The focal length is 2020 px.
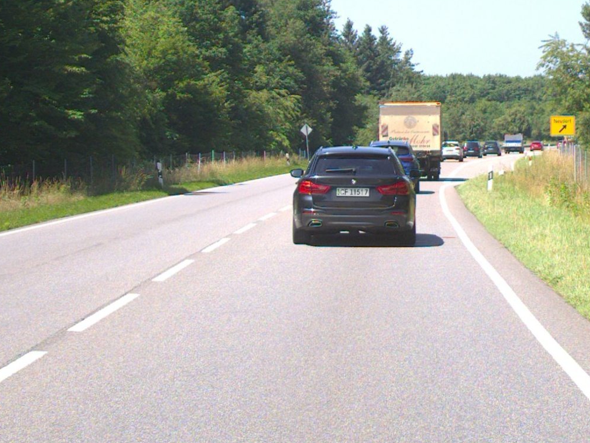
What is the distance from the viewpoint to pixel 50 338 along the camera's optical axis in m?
15.6

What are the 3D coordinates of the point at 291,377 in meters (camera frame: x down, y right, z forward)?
(1.01, -0.02, 13.16)

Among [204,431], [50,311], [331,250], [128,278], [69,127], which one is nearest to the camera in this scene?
[204,431]

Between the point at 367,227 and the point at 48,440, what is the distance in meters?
18.8

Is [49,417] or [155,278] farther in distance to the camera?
[155,278]

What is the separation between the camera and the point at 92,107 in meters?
66.1

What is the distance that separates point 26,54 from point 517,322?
43135 millimetres

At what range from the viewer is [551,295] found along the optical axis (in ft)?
66.1

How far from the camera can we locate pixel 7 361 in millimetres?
14016

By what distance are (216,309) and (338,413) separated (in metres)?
7.02

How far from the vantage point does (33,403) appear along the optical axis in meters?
11.8

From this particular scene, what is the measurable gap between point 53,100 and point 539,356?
45.8 m

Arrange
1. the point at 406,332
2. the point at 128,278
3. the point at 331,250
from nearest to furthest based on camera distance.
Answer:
the point at 406,332, the point at 128,278, the point at 331,250

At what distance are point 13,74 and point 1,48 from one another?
1.14 m

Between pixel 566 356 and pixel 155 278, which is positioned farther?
pixel 155 278

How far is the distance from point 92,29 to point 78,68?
32.6 feet

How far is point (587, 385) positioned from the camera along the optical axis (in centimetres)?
1277

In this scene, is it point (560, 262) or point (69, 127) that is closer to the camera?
point (560, 262)

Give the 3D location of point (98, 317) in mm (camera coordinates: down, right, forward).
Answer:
(826, -1702, 17604)

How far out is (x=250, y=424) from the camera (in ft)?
36.5

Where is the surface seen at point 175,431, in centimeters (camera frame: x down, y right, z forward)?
(110, -63, 1074)

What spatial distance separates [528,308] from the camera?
18.5m

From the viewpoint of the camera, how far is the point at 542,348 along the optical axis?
15046 mm
